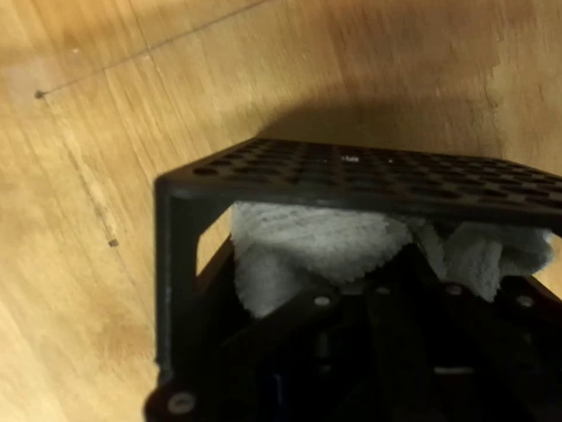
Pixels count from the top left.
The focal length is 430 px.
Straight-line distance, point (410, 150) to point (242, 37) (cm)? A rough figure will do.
Roughly 10 centimetres in a straight line.
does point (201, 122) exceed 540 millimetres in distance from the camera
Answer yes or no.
No
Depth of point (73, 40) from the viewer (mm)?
227 millimetres, roughly.
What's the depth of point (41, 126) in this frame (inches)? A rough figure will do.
It's about 9 inches away.
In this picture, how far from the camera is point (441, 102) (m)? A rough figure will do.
That's 0.21 metres.
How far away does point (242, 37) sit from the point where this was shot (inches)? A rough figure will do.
Roughly 9 inches from the viewpoint.
